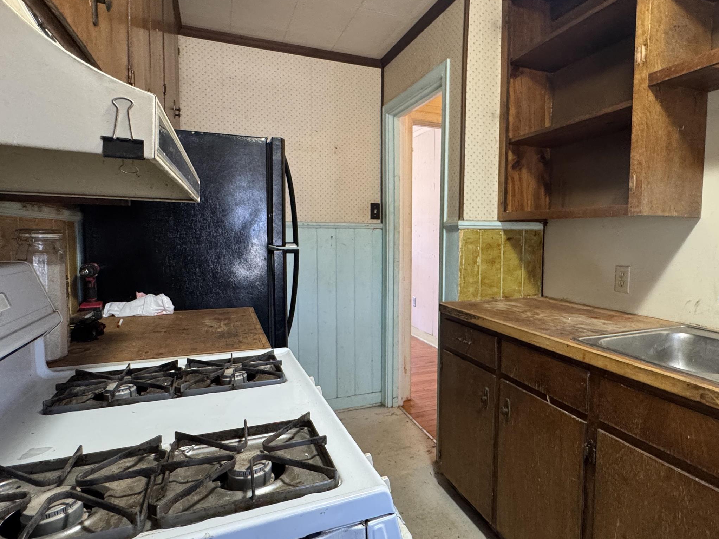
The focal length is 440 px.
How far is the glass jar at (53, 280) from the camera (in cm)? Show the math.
Endpoints: (37, 228), (54, 359)
True span ≈ 32.4 cm
Span in pixels = √((54 - 37)² + (359 - 228)²) = 132 px
Distance from the camera = focal length · true span / span in pixels = 440 · 32.4 / 132 = 108.0 cm
